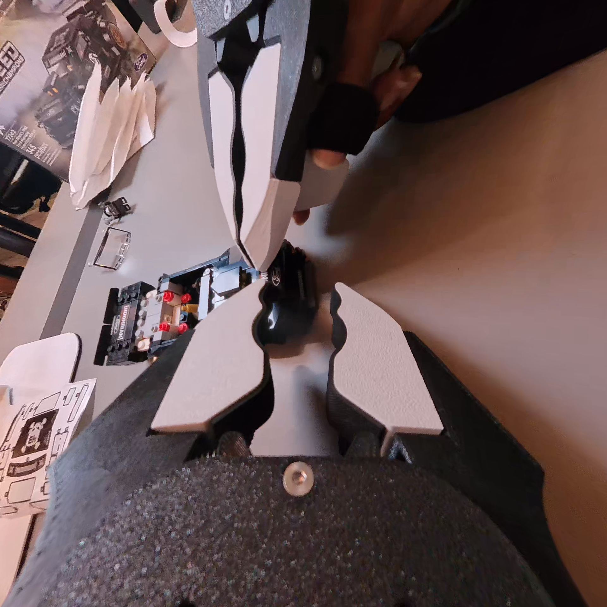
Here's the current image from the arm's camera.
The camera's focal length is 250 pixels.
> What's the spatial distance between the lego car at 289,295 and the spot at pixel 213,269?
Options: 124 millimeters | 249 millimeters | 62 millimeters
62 millimeters
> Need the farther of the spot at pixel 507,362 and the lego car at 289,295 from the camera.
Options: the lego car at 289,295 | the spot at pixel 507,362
the lego car at 289,295
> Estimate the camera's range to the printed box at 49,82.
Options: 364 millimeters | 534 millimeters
364 millimeters
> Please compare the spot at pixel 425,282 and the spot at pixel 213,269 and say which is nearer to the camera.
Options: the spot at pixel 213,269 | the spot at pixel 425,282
the spot at pixel 425,282
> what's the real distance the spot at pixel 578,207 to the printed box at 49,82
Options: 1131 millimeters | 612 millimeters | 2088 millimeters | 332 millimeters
612 millimeters
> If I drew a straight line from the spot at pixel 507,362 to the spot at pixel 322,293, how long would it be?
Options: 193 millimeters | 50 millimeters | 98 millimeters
98 millimeters
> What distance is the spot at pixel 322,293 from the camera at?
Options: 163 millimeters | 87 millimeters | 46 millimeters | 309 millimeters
163 millimeters
